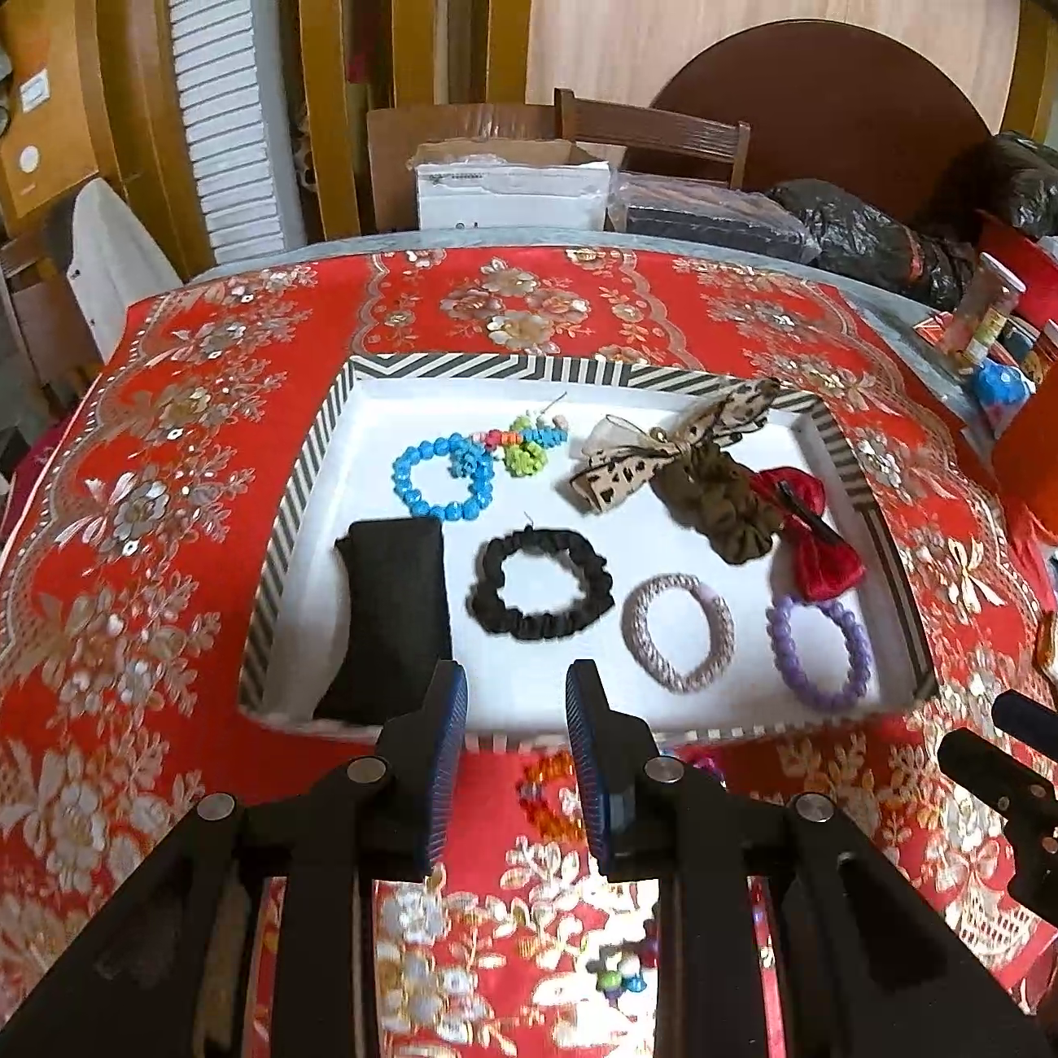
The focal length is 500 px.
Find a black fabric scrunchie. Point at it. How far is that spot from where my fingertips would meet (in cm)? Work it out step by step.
Where the fingertips would meet: at (517, 677), depth ≈ 13.1 cm
Black fabric scrunchie: at (492, 615), depth ≈ 22.9 cm
Forward = object depth − fingertip depth = 22.9 − 13.1 = 9.8 cm
Right of the fingertips ≈ -1.2 cm
Down from the fingertips ≈ -0.3 cm
Total distance = √(forward² + right² + down²) = √(9.8² + (-1.2)² + (-0.3)²) = 9.9 cm
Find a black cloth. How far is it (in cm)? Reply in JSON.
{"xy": [393, 560], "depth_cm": 21.9}
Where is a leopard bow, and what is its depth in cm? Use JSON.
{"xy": [619, 453], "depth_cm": 27.3}
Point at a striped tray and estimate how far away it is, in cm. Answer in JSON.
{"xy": [384, 402], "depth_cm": 31.7}
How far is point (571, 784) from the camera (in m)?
0.196
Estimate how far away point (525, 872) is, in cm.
17.4
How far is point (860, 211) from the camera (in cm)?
59.0
